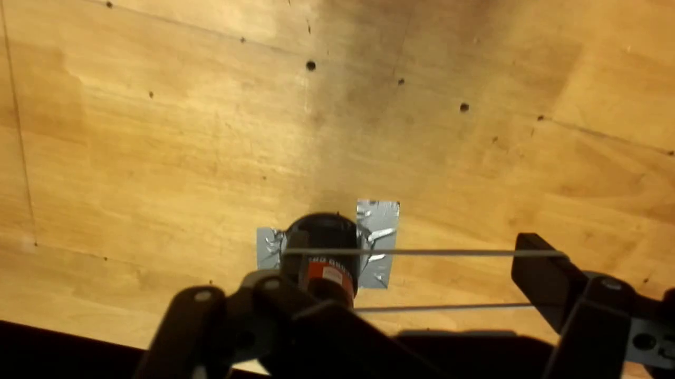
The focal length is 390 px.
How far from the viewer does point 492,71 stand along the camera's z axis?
0.374 metres

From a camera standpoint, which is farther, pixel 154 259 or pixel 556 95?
pixel 154 259

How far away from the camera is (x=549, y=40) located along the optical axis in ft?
1.177

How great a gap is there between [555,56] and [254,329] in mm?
379

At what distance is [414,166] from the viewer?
42.2cm

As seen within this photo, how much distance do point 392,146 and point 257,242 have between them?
202mm

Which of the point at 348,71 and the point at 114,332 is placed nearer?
the point at 348,71

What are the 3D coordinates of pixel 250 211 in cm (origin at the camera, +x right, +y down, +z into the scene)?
(-10.5, 2.3, 45.7)

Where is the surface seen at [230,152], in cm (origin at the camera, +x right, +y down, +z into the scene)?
(-12.1, -4.3, 42.6)

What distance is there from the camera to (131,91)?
40.2 centimetres

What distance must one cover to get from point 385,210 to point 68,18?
375 mm

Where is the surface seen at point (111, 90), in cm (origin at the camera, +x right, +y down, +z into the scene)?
(-23.7, -10.6, 40.3)

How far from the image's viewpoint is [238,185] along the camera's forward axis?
0.443 m

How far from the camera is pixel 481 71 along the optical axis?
14.74 inches

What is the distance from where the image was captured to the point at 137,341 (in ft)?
1.821

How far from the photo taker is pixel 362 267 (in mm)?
480

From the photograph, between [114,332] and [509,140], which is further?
[114,332]

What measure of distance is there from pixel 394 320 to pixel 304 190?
8.88 inches

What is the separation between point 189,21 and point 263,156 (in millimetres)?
148

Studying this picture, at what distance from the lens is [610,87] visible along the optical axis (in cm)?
37.4

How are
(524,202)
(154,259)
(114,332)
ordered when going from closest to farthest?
(524,202) → (154,259) → (114,332)

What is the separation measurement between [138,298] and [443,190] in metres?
0.424

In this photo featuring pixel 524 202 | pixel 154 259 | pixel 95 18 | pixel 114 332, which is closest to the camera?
pixel 95 18
